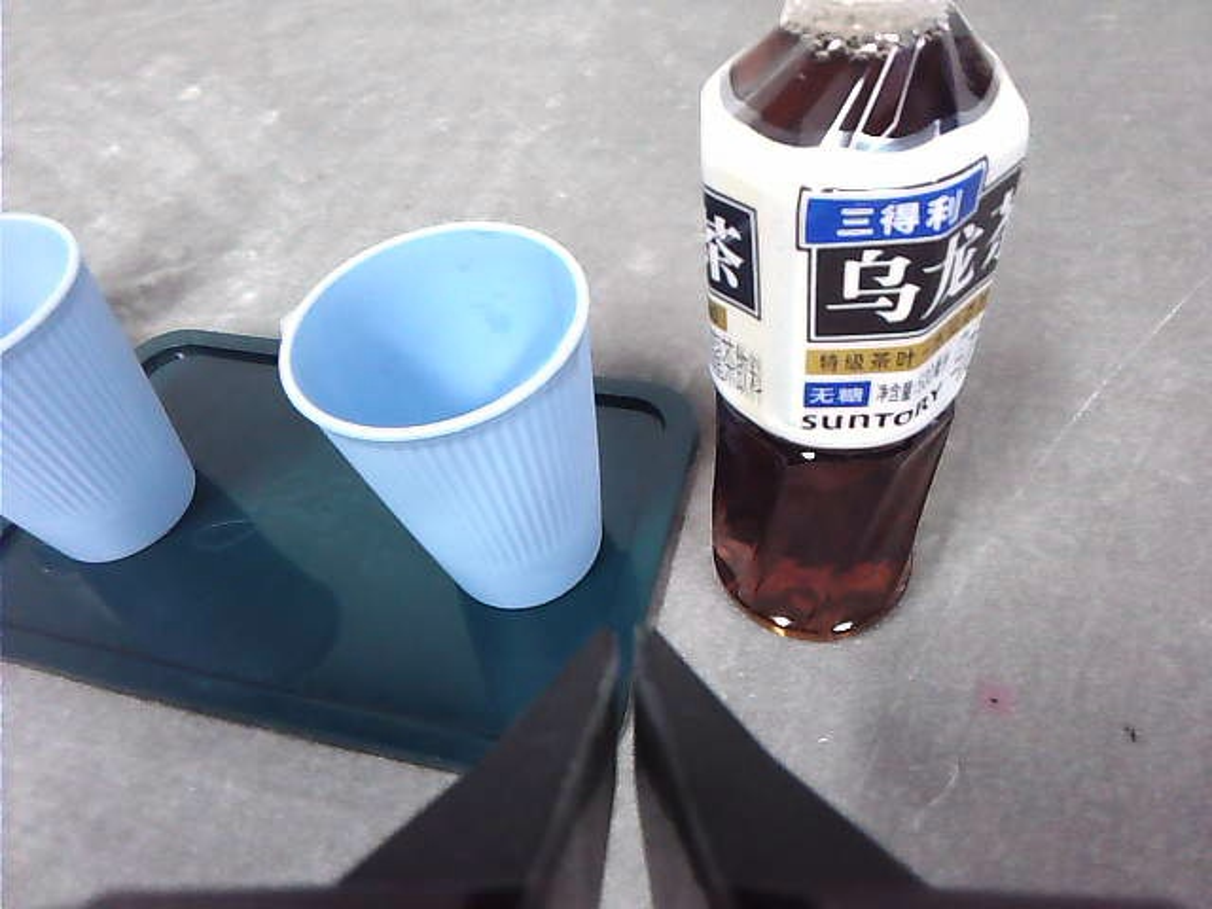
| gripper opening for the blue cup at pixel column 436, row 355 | 78 mm |
